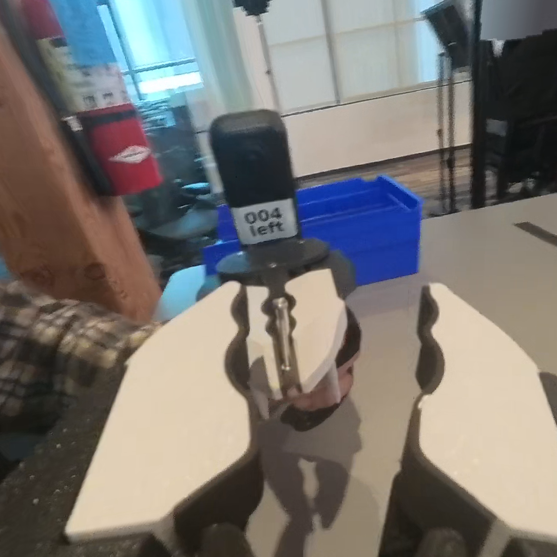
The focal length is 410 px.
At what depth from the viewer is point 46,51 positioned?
711 mm

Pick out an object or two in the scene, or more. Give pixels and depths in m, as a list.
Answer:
- blue bin [355,224]: 0.516 m
- screw [283,335]: 0.165 m

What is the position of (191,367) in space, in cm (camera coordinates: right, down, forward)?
(-1.8, 2.0, 9.2)

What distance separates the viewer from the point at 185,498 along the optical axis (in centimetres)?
6.4

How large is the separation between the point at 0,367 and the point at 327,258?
1.141 ft

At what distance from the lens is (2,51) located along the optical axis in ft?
2.23

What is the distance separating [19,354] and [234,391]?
42.2 centimetres

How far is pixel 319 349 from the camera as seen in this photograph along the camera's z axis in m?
0.17

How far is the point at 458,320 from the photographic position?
0.331ft

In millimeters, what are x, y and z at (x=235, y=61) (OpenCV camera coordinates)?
(-364, -2112, 4445)

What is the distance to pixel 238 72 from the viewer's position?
447.1 centimetres

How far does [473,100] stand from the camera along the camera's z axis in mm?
1212

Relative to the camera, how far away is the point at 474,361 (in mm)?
86
